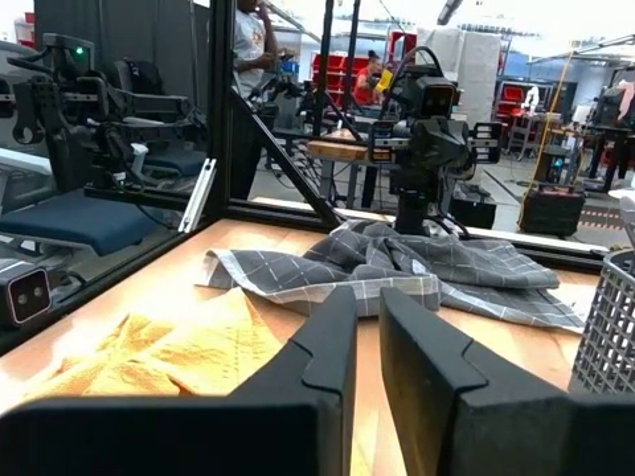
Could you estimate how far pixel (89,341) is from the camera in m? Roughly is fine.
Pixel (89,341) lies at roughly 0.4 m from the camera.
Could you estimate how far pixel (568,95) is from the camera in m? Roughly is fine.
Pixel (568,95) lies at roughly 4.4 m from the camera.
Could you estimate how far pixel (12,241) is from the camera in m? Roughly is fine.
Pixel (12,241) lies at roughly 1.4 m from the camera.
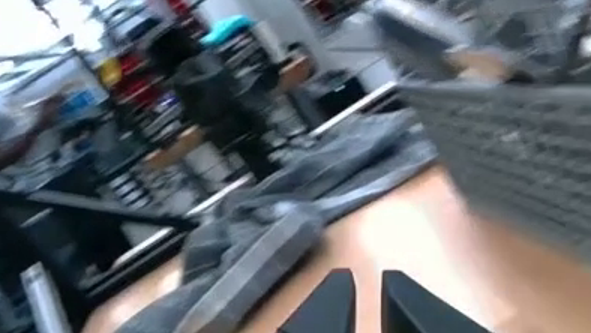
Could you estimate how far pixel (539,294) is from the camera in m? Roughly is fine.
Pixel (539,294) lies at roughly 0.3 m from the camera.
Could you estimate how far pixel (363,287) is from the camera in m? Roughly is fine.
Pixel (363,287) lies at roughly 0.4 m from the camera.
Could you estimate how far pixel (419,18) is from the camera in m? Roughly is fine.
Pixel (419,18) lies at roughly 0.3 m from the camera.
